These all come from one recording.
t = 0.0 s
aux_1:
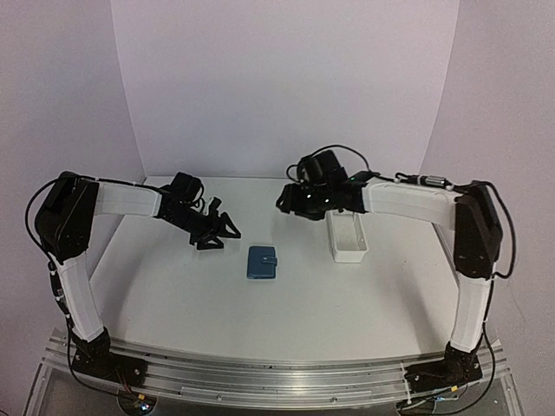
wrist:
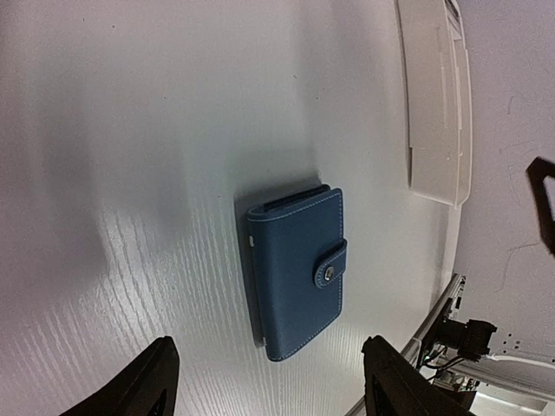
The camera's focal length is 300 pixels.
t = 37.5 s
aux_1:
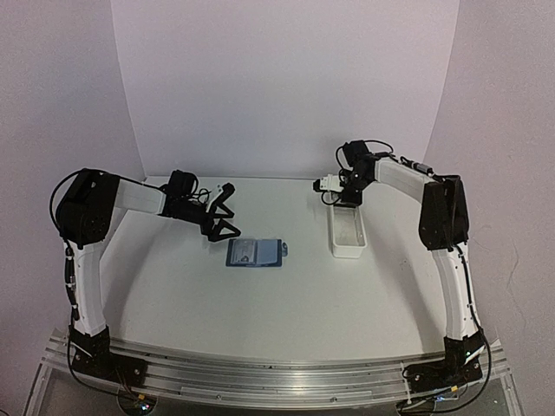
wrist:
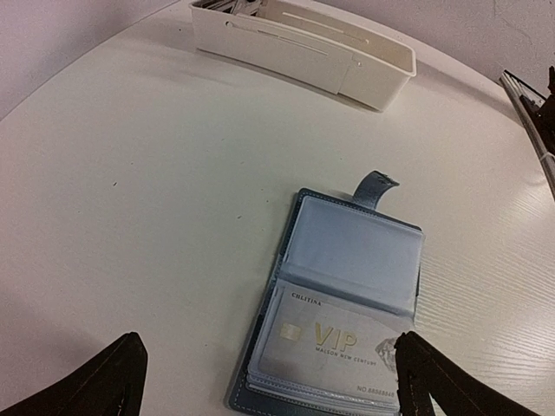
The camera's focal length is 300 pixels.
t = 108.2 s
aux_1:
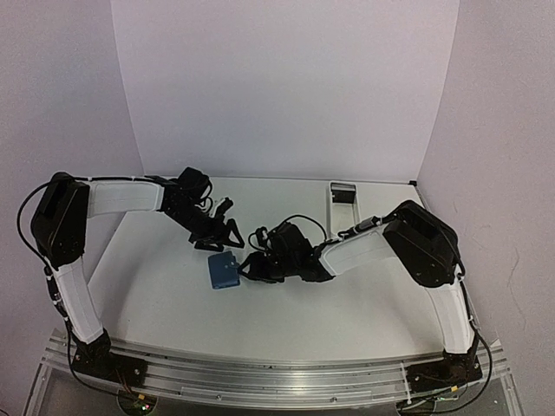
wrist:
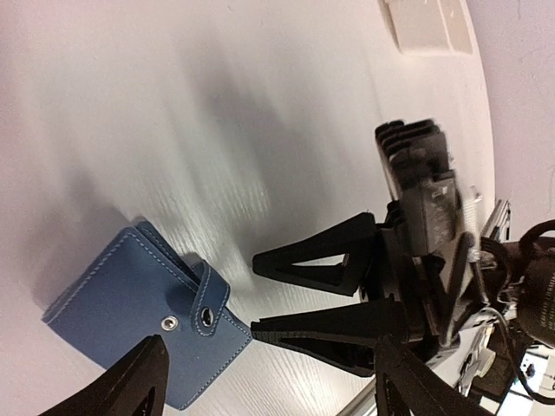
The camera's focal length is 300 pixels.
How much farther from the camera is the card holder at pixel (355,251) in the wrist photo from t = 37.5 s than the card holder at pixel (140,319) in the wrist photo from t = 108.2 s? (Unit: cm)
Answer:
6.5
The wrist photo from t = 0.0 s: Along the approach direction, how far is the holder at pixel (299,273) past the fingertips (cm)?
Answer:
7.9
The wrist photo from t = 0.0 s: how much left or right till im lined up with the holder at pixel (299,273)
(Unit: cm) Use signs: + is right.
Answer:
1.8
